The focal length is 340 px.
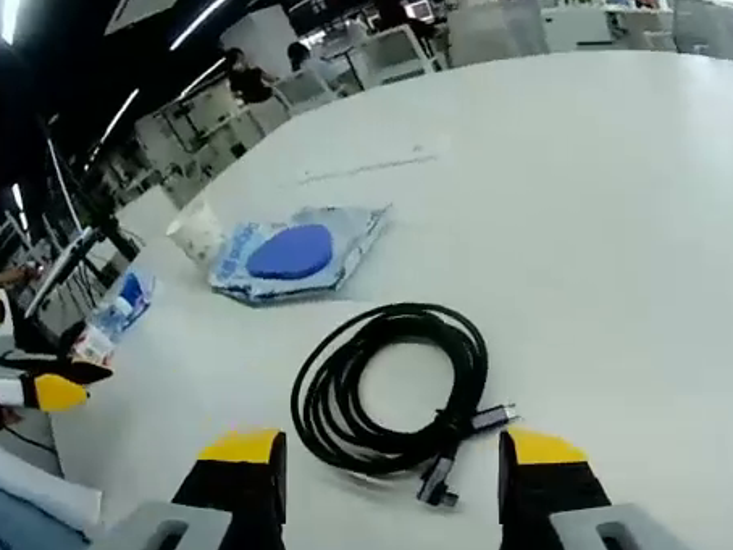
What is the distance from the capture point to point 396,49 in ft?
6.94

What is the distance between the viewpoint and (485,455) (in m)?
0.14

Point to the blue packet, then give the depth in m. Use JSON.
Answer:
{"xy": [294, 252], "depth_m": 0.338}

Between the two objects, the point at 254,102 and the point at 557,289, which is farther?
the point at 254,102

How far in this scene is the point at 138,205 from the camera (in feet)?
6.16

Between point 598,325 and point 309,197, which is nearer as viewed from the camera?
point 598,325

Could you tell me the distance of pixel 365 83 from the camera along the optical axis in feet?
11.35

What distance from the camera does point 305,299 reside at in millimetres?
293

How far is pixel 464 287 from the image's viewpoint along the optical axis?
22.8cm

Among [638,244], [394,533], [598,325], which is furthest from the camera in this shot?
[638,244]

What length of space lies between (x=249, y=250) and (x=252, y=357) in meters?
0.16

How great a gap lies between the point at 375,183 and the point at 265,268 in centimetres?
17.2

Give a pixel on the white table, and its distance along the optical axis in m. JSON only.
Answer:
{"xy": [657, 226], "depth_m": 0.183}

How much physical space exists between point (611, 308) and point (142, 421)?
40.4 cm

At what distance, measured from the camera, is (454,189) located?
0.33 metres

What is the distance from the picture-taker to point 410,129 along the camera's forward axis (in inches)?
20.24

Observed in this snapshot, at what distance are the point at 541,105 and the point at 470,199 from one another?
10.32 inches

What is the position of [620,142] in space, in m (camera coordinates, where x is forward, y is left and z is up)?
(0.272, -0.272, 0.146)

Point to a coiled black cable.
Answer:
(391,389)

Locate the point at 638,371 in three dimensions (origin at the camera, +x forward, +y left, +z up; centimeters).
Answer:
(13.1, -14.1, -5.0)
